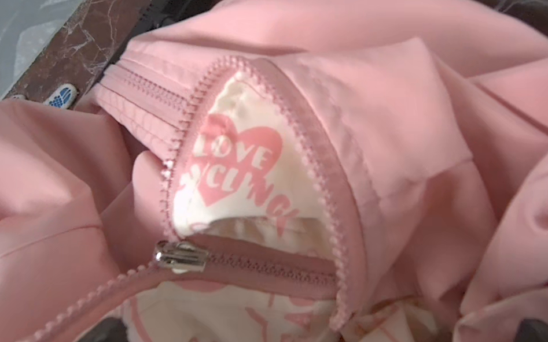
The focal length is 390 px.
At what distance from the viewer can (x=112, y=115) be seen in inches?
8.16

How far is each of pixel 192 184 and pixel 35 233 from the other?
2.86 inches

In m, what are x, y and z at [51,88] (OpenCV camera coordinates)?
(-0.255, -0.093, 0.478)

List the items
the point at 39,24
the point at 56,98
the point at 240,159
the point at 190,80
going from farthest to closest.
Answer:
1. the point at 39,24
2. the point at 56,98
3. the point at 190,80
4. the point at 240,159

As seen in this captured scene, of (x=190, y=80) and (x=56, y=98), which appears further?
(x=56, y=98)

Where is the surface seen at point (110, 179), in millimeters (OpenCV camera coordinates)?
(-80, 2, 210)

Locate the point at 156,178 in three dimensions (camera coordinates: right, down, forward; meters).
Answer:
(-0.050, 0.002, 0.180)

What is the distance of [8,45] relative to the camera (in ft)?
1.823

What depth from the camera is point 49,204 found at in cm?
18.2

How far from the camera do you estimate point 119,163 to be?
21.3cm

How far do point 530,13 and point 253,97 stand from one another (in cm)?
26.9

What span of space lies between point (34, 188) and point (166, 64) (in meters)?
0.075

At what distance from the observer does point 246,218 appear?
5.52 inches

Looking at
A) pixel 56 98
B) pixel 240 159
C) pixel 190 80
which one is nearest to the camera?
pixel 240 159

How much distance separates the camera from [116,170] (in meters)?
0.211

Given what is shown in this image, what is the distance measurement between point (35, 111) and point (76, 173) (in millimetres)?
35

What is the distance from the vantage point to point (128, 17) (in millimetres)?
457

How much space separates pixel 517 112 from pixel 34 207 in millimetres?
198

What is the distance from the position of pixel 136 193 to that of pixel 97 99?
0.060 meters

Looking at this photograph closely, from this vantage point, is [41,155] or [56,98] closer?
[41,155]

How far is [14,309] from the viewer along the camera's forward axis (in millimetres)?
156

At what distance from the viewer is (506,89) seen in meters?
0.132
